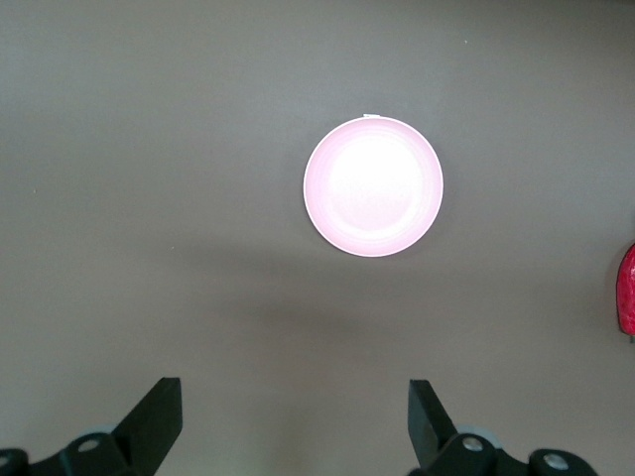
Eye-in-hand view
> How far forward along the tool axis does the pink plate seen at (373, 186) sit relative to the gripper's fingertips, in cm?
40.9cm more.
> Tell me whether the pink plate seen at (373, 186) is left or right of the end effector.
Right, no doubt.
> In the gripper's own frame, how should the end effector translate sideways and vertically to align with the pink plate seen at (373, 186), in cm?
It's 8.7cm to the right and 10.8cm up.
